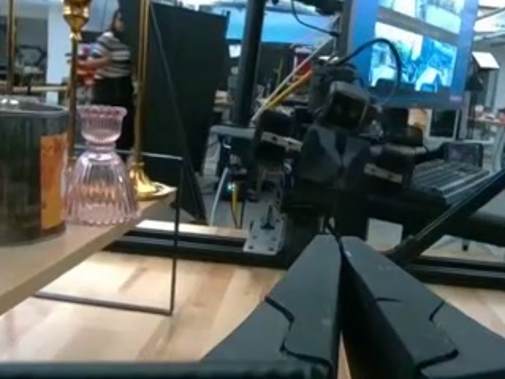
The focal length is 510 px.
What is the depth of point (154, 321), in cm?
51.4
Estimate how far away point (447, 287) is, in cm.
68.0
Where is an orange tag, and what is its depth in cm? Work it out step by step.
Location: (54, 141)
Endpoints: (53, 135), (53, 227)
Size in pixels = 227 - 135 = 92 px
True size ≈ 6.6 cm
Distance from the camera = focal length · true size / size in pixels = 510 · 6.6 / 92 = 36.6 cm
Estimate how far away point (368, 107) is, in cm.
60.7
